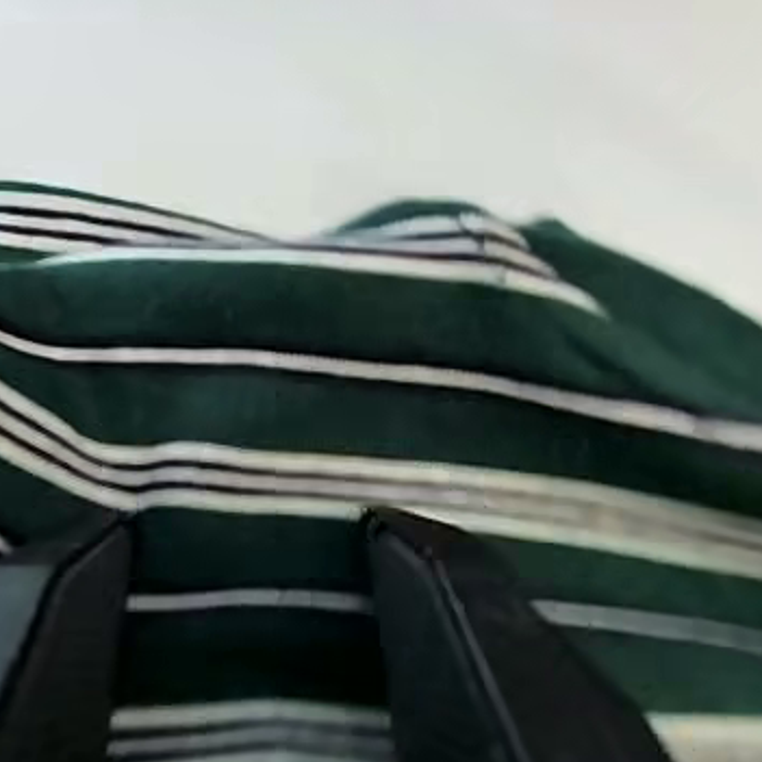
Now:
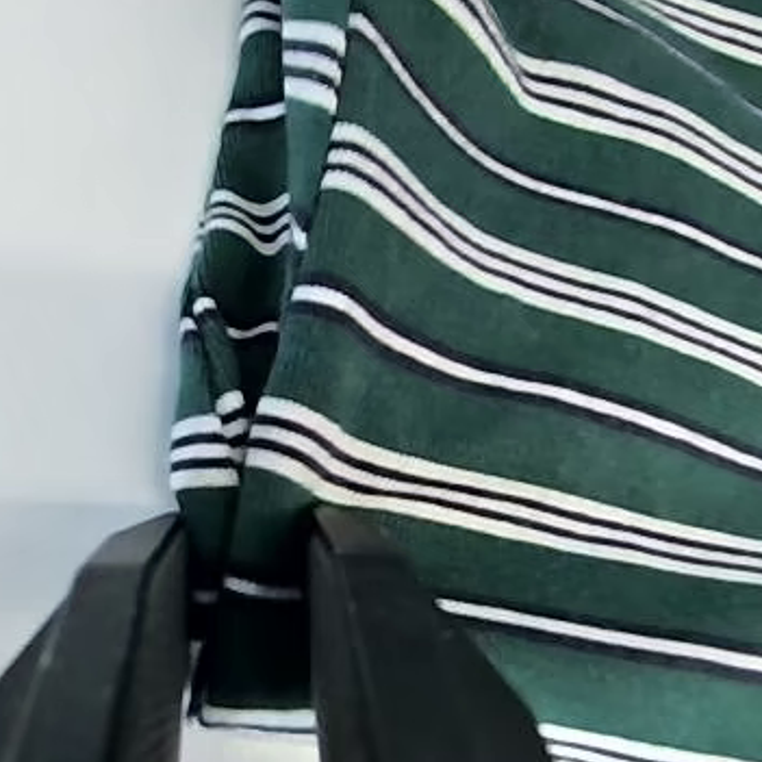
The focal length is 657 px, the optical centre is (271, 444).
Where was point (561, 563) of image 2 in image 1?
out of view
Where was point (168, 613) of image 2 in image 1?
on the gripper
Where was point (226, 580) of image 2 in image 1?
moved
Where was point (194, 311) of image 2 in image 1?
moved
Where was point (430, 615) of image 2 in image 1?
on the gripper
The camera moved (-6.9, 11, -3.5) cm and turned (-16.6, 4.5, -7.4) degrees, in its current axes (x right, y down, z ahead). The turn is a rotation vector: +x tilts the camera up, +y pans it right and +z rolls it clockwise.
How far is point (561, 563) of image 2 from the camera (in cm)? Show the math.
Same point in image 1: out of view, so can't triangulate
Depth by eye ≈ 12.2 cm
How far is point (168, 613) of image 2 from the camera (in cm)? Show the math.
Same point in image 1: it moves with the camera, so can't triangulate
Depth by eye ≈ 8.0 cm
